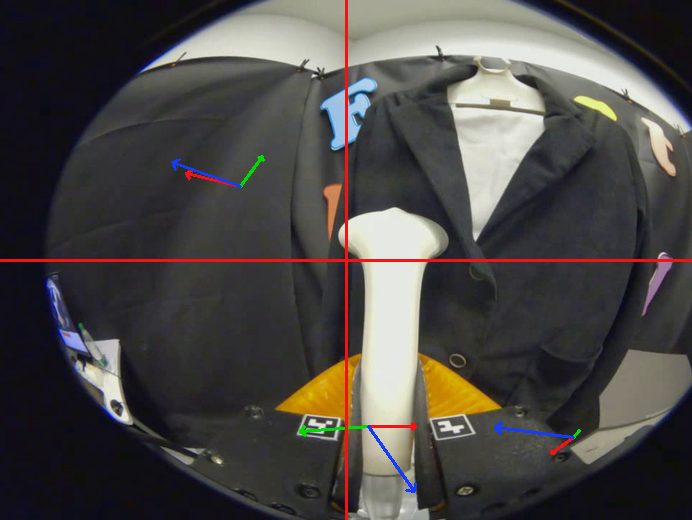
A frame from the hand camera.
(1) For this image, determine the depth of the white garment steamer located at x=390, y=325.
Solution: 11.6 centimeters.
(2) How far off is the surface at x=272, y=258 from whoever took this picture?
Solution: 86.2 centimeters.
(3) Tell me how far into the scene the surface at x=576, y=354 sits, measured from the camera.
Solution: 11.2 centimeters.
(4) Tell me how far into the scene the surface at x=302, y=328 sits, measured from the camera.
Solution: 97.9 centimeters.
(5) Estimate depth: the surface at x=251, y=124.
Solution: 69.1 centimeters.
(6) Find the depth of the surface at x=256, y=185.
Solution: 77.7 centimeters.
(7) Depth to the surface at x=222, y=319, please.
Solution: 76.2 centimeters.
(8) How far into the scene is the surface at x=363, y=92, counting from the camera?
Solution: 71.7 centimeters.
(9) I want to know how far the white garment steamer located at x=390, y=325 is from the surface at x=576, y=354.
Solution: 19.4 centimeters.
